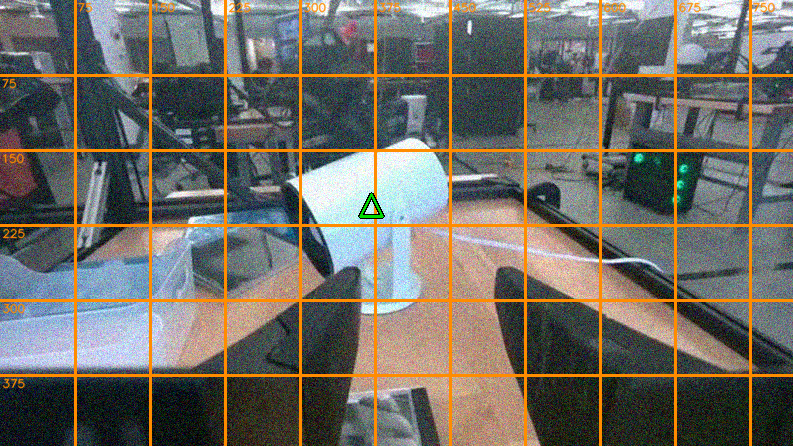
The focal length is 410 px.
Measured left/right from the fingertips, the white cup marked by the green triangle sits 3.4 centimetres left.
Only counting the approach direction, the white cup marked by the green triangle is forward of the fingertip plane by 26.8 centimetres.
